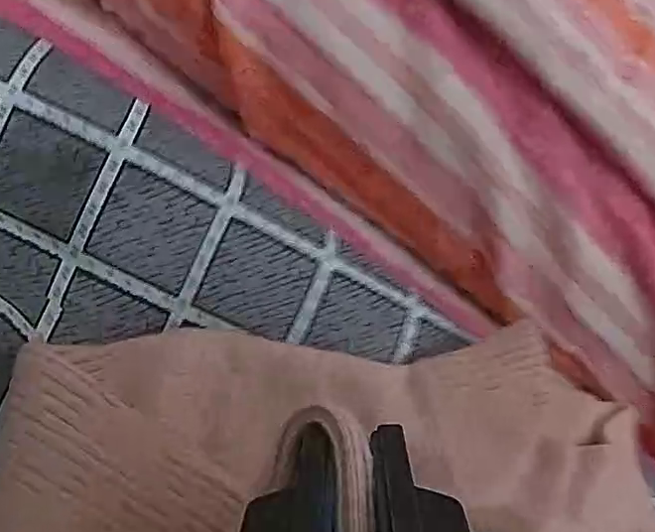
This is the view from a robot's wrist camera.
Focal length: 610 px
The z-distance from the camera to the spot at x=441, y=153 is 10.5 in.
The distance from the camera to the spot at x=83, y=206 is 7.4 in.
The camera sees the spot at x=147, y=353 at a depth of 6.7 in.
